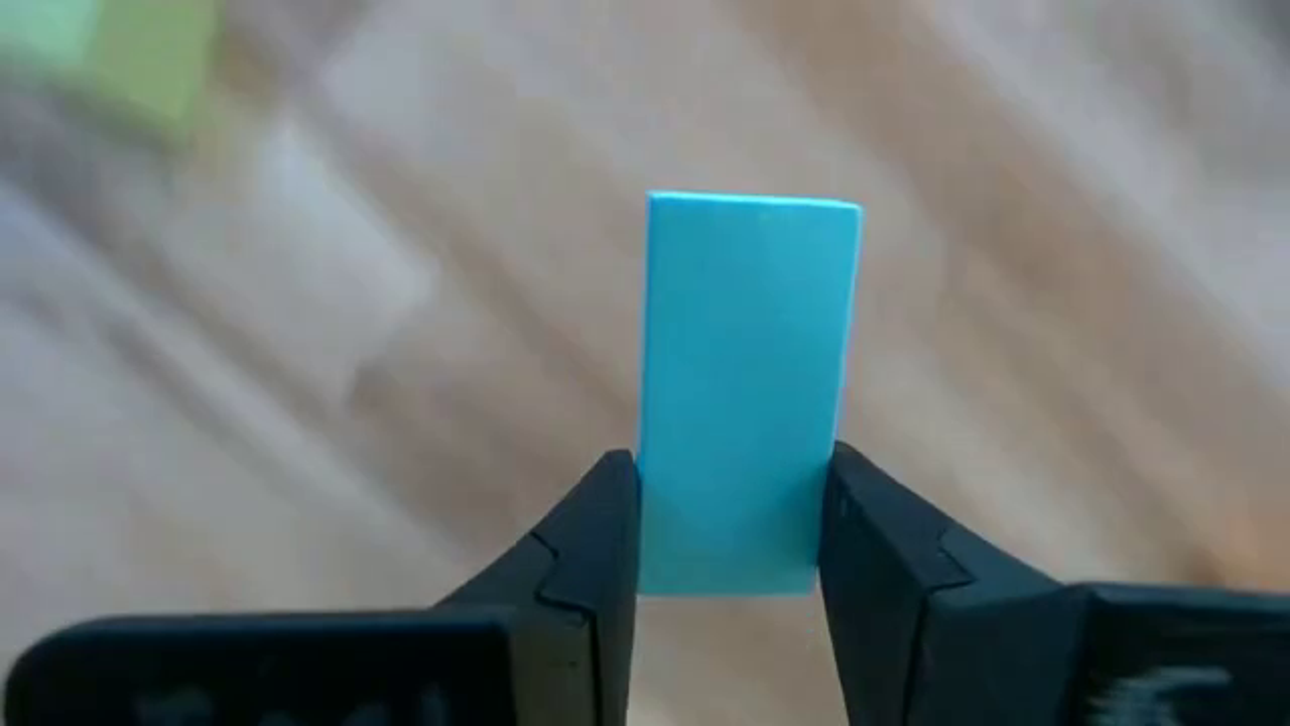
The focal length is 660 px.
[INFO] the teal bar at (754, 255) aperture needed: 2.9 cm.
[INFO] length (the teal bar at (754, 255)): 5.9 cm.
